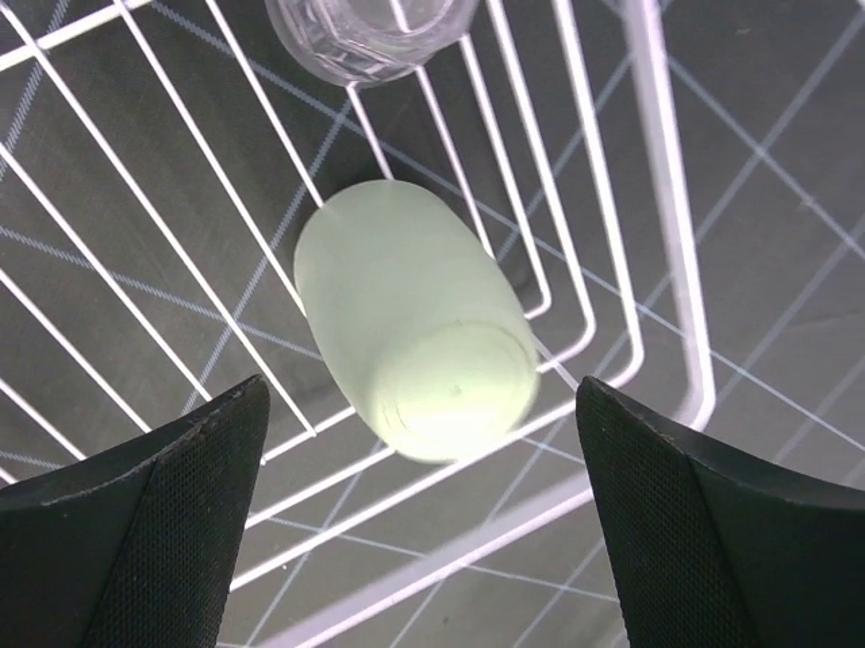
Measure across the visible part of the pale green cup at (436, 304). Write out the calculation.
Real size ≈ 6.5 cm
Endpoints: (332, 374), (496, 265)
Apparent size = sqrt((496 - 332)^2 + (374 - 265)^2) = 197 px
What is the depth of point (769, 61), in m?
0.278
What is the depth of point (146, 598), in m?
0.087
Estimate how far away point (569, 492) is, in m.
0.373
